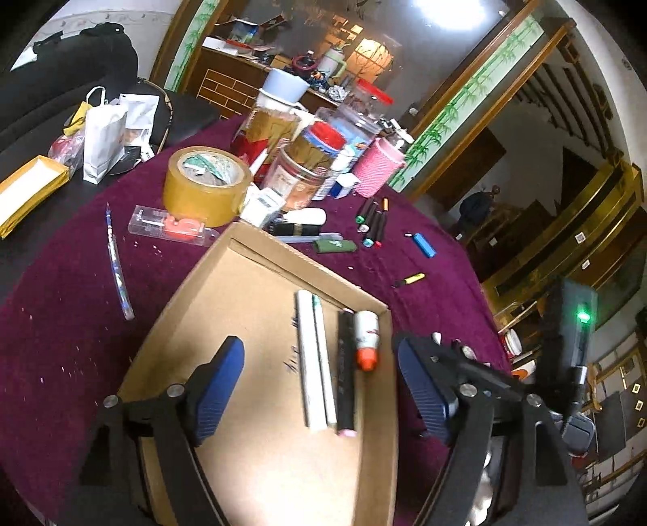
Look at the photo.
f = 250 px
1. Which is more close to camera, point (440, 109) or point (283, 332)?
Point (283, 332)
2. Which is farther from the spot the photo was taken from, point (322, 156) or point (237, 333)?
Point (322, 156)
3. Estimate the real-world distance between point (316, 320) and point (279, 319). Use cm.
3.9 cm
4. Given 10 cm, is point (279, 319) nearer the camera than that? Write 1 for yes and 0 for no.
0
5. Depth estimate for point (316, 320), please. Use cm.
25.5 cm
